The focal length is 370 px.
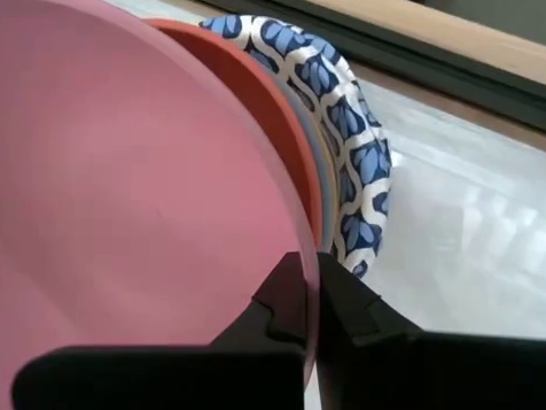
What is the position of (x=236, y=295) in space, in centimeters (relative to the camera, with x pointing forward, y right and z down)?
(12.6, -1.2, 3.1)

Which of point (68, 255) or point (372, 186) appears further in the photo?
point (372, 186)

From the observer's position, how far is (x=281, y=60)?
199 mm

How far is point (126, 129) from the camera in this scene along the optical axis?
119 millimetres

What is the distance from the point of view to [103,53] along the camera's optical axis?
99mm

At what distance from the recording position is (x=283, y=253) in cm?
11.0

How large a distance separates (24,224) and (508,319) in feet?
0.885

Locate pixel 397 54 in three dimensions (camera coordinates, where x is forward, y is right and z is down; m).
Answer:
(0.224, 0.075, -0.090)

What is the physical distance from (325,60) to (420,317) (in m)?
0.175

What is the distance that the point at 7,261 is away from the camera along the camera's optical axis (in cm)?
14.1

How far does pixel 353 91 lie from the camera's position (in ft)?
0.614

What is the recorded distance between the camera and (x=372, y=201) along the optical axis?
187mm

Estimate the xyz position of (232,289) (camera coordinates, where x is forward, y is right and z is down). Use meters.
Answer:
(0.127, -0.014, 0.029)

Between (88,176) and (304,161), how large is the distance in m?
0.078

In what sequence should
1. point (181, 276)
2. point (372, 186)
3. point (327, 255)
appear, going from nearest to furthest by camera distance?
point (327, 255), point (181, 276), point (372, 186)

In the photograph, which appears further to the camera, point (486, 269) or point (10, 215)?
point (486, 269)

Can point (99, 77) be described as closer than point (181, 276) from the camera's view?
Yes

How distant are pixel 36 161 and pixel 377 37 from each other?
195 mm

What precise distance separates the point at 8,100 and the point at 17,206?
41 mm

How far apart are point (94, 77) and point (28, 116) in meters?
0.033

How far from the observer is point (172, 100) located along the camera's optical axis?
103mm

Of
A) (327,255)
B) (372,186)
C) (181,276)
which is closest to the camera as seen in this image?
(327,255)

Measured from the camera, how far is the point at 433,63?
8.62 inches
